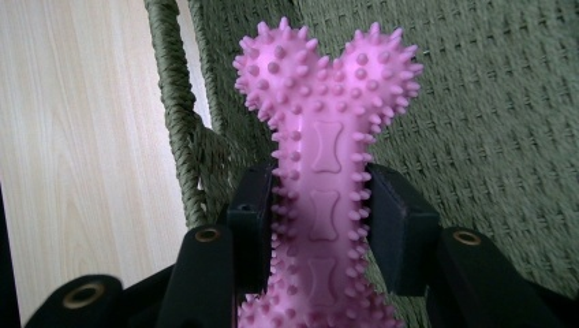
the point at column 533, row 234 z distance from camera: 192 mm
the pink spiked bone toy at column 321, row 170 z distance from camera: 80 mm
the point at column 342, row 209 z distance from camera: 80 mm
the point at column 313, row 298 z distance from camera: 79 mm
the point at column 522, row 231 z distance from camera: 193 mm
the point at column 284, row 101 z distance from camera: 81 mm
